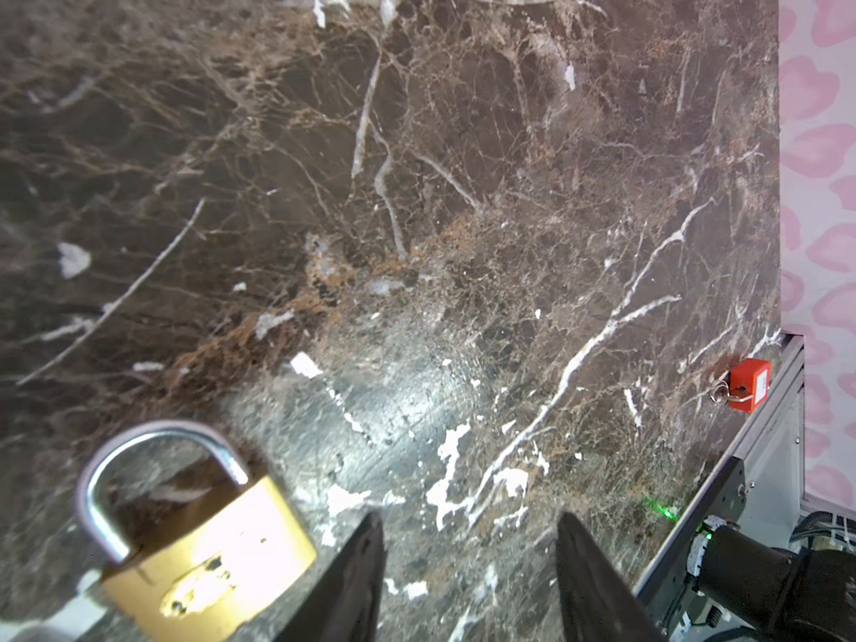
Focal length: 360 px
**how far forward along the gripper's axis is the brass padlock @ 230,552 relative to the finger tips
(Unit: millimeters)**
Something like 14 millimeters.

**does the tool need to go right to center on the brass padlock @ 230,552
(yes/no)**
No.

